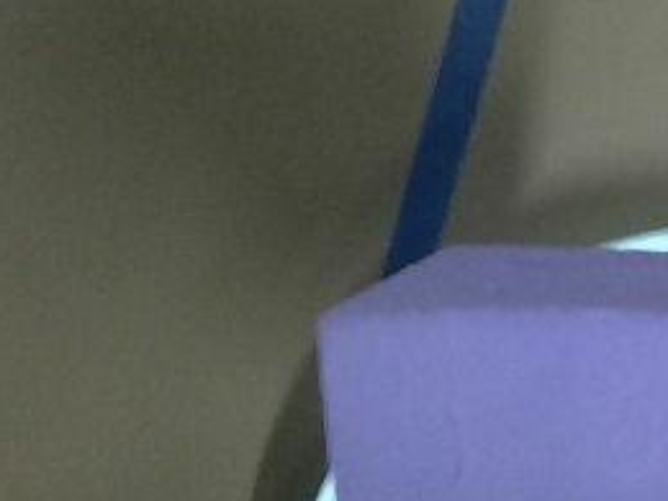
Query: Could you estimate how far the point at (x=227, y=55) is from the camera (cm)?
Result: 25.0 centimetres
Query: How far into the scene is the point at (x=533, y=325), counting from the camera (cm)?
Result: 11.3 centimetres
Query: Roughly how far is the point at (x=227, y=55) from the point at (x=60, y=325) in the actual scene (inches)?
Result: 2.7 inches
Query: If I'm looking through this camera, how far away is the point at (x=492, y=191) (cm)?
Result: 24.6 centimetres
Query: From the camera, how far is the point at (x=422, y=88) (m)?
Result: 0.245 metres
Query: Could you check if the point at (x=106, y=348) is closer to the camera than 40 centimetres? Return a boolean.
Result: true
